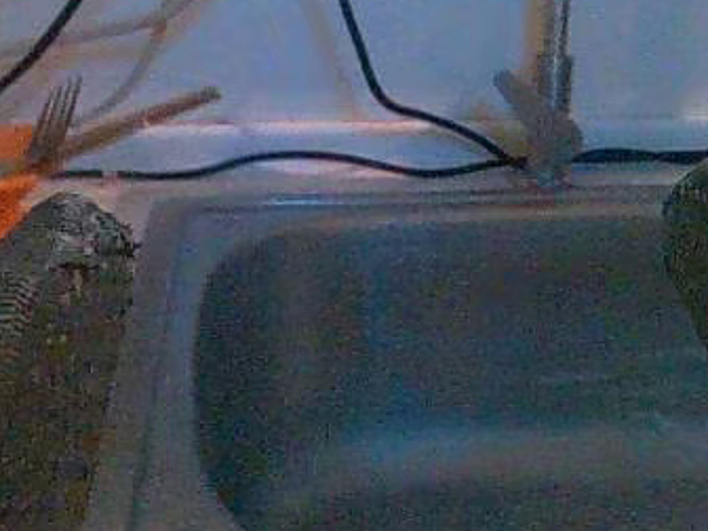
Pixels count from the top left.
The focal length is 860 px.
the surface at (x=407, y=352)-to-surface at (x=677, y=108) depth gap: 0.088m
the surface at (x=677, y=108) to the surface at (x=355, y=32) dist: 0.268m
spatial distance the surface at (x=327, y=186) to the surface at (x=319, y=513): 0.200m
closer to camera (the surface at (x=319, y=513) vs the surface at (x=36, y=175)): the surface at (x=36, y=175)
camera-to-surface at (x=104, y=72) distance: 0.541m
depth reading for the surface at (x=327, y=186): 0.558m
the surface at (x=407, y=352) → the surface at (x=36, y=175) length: 0.258m
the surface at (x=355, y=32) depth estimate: 0.493m
